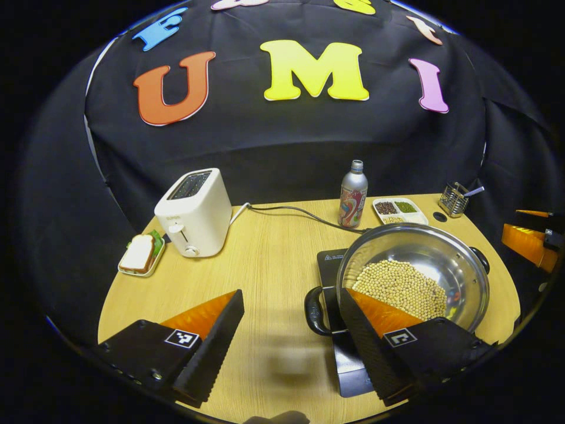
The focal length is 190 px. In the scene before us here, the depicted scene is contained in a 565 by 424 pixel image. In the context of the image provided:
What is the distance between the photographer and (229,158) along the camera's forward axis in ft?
1.904

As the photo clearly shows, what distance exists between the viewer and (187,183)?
1.394 feet

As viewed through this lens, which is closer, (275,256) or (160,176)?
(275,256)

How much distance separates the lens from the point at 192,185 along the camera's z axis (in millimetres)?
410

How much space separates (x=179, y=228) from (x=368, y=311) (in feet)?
1.150

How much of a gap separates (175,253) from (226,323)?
399 mm

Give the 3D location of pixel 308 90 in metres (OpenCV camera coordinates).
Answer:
(0.070, -0.422, 0.463)

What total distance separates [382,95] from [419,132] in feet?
0.724

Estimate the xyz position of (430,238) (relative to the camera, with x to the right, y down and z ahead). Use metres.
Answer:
(0.239, 0.048, 0.234)

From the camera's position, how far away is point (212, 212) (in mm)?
397

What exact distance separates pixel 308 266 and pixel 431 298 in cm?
25.1

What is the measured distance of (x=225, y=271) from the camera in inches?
14.78

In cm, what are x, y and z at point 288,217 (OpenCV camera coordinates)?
(1.5, 1.7, 51.9)

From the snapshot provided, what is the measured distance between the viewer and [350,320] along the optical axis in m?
0.103

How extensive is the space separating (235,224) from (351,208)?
0.309 m

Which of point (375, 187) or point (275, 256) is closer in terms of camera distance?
point (275, 256)

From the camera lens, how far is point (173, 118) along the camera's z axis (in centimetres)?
46.5

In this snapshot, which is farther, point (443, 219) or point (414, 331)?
point (443, 219)

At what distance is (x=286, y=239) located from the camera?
448mm

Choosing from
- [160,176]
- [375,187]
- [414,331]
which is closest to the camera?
[414,331]

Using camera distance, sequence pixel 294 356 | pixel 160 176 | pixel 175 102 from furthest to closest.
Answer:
1. pixel 160 176
2. pixel 175 102
3. pixel 294 356

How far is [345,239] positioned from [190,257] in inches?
14.45

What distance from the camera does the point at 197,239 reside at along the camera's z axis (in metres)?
0.369
